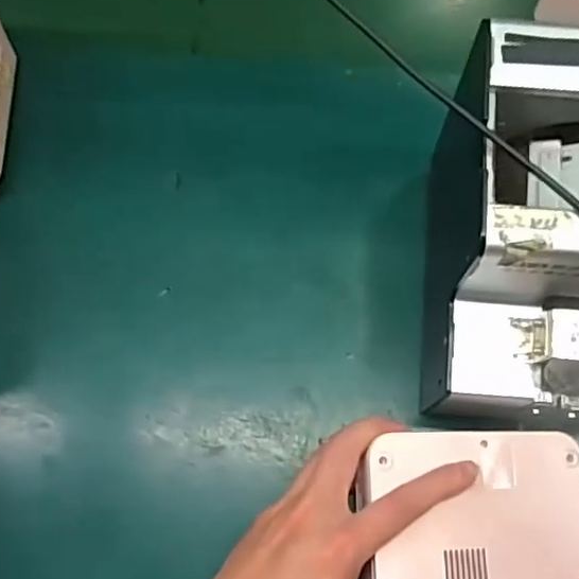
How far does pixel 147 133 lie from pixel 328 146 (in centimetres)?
13.3

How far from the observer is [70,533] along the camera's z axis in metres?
0.457

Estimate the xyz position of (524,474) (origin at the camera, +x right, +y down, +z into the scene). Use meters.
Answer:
(0.133, 0.105, 0.340)

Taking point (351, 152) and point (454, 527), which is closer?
point (454, 527)

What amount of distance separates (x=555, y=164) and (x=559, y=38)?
2.32 inches

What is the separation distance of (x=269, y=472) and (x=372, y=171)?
0.245 metres

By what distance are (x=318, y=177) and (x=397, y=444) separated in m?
0.234

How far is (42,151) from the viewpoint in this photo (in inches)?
18.18

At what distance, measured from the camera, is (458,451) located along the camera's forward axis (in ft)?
1.123

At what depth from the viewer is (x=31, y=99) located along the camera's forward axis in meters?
0.483

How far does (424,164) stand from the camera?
500 millimetres

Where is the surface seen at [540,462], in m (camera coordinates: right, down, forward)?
(0.143, 0.099, 0.344)

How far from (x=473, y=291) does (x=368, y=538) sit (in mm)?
144

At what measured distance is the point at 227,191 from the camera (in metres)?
0.475

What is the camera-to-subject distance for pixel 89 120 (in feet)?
1.536

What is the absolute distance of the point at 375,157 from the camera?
0.505 m

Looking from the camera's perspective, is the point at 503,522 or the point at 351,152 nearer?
the point at 503,522

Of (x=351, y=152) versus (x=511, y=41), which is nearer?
(x=511, y=41)

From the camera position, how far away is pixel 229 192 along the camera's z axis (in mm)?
475

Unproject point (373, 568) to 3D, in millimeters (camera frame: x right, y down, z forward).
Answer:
(45, 147, 316)

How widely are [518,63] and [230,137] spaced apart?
0.736ft
